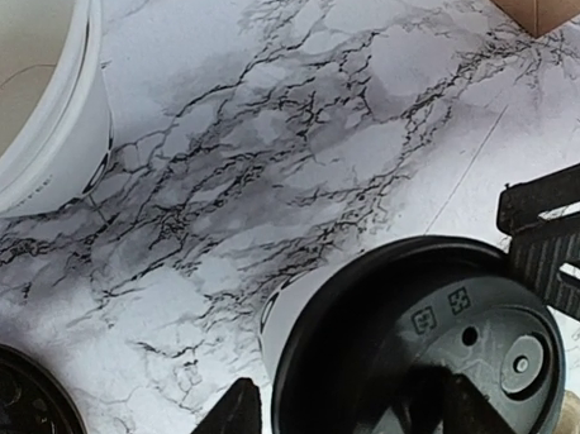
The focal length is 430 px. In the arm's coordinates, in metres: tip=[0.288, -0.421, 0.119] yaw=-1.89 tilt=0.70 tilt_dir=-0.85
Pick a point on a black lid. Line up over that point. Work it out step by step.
Black lid: at (422, 308)
Where the gripper would land: (351, 396)
Offset right in the picture ≈ 0.012 m
Offset up in the picture ≈ 0.023 m
Picture right, in the arm's axes = (cos(yaw), sin(yaw)) = (cos(-1.89), sin(-1.89)) = (-0.314, -0.949)
Picture up, in the arm's axes = (-sin(yaw), cos(yaw)) = (0.949, -0.314)
Move = offset right × picture right + offset up × picture up = 0.012 × (-0.314, -0.949) + 0.023 × (0.949, -0.314) = (0.018, -0.019) m
Target = tip + move = (0.288, -0.421) + (0.018, -0.019) = (0.306, -0.440) m
Length of the move = √(0.018² + (-0.019)²) = 0.026 m
Already lined up (within 0.02 m)? 0.026 ≥ 0.02, so no
